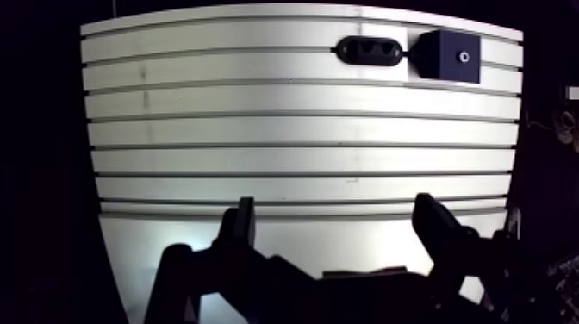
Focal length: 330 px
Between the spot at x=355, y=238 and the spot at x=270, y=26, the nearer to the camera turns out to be the spot at x=270, y=26.
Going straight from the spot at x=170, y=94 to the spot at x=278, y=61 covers 7.1 inches.
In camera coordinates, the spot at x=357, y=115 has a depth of 20.1 inches.
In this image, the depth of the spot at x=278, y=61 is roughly 19.1 inches.
